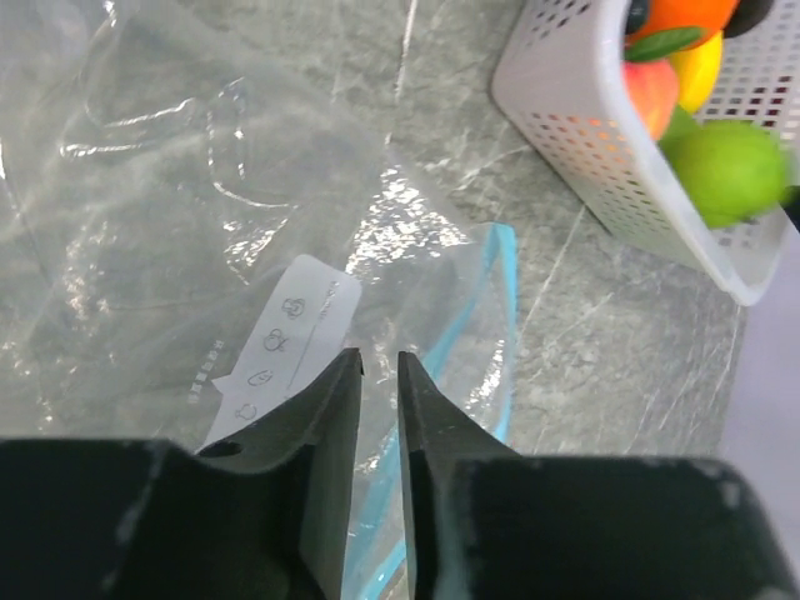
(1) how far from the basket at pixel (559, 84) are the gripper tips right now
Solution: about 0.165m
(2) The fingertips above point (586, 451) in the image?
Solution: yes
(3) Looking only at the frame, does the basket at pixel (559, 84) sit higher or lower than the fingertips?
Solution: higher
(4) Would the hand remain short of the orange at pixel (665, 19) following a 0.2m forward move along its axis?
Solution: yes
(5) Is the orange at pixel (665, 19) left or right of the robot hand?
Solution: right
